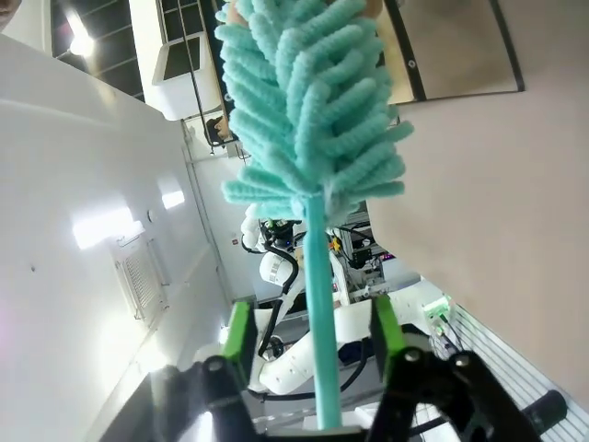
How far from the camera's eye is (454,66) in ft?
1.398

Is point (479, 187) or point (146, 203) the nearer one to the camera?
point (479, 187)

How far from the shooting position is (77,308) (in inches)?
71.55

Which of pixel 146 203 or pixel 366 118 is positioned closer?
pixel 366 118

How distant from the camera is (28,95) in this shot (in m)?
1.558

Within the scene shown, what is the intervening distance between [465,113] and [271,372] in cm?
82.3

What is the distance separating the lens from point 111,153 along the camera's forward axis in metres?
2.795

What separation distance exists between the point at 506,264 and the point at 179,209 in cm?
457.5

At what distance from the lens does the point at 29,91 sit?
1.576 m

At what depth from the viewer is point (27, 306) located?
1345 millimetres

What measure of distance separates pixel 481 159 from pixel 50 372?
2098 mm

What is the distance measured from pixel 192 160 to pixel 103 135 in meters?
2.887

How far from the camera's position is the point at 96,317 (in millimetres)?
1996

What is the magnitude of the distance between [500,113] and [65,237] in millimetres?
2399

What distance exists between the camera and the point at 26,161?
1550 mm

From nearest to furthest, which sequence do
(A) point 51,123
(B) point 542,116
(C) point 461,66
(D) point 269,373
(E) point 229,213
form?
(B) point 542,116, (C) point 461,66, (D) point 269,373, (A) point 51,123, (E) point 229,213

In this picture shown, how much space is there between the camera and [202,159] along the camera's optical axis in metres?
5.590

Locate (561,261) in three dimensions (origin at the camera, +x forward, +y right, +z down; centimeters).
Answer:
(31.2, 31.7, 4.3)

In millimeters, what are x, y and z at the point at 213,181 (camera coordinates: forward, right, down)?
(5675, -1486, -782)

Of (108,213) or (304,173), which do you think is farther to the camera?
(108,213)

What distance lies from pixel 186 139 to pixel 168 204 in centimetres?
187.8

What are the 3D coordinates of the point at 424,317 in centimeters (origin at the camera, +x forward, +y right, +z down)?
(93.7, 38.2, 27.5)

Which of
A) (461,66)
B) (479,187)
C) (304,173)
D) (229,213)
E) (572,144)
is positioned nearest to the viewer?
(304,173)
